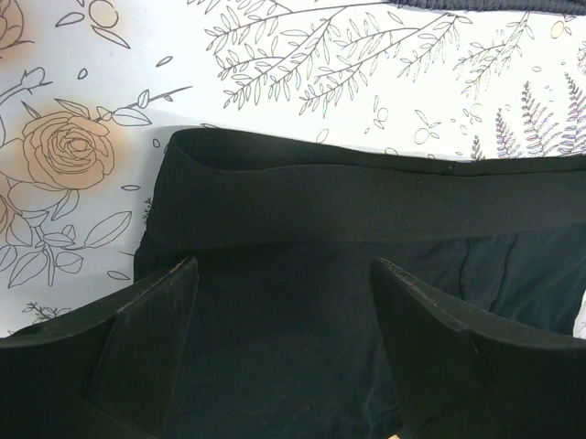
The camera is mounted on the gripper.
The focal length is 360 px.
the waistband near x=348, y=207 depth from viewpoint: 16.4 centimeters.
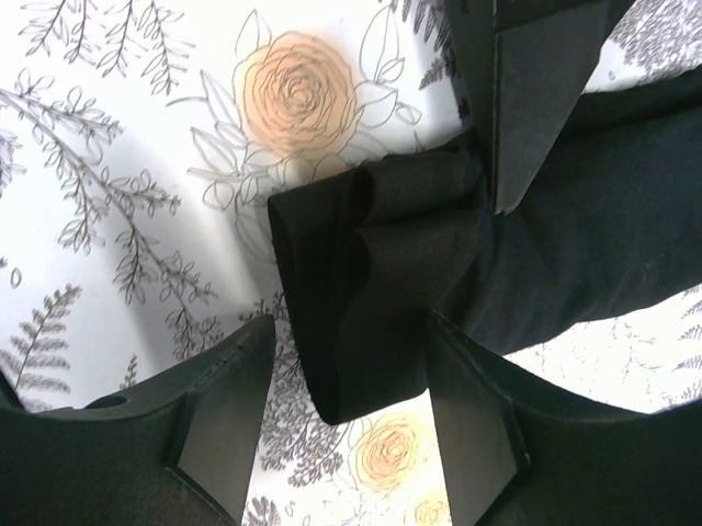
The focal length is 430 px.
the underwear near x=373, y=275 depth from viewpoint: 12.9 centimeters.
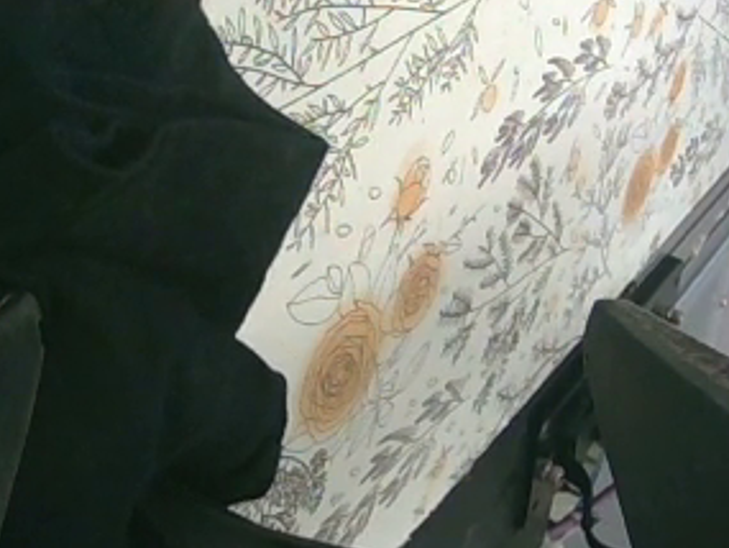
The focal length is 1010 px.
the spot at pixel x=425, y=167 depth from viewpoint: 29.5 centimeters.
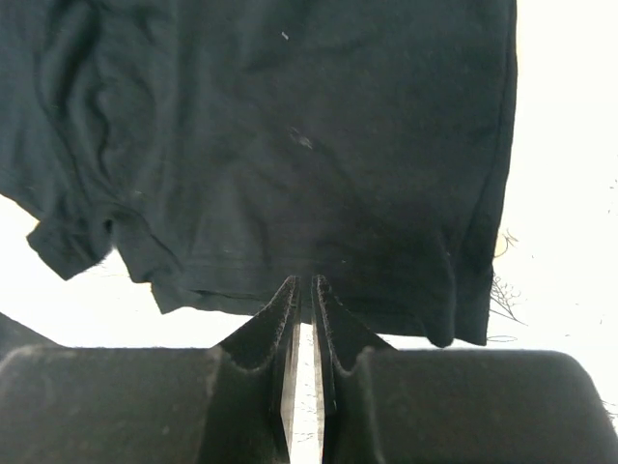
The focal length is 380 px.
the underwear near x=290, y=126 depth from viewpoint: 14.9 centimeters.
